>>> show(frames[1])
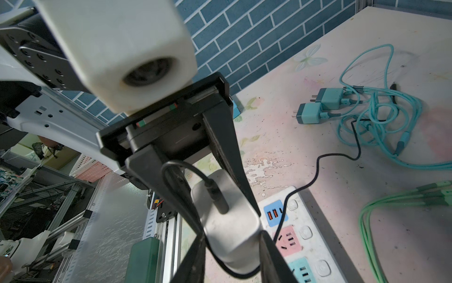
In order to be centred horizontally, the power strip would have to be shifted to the left.
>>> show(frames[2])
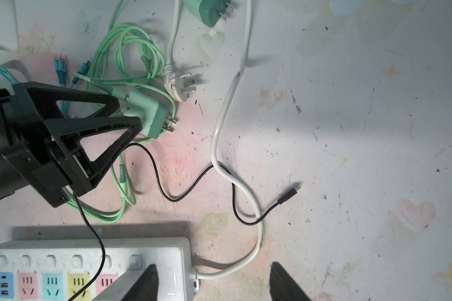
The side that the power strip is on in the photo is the left.
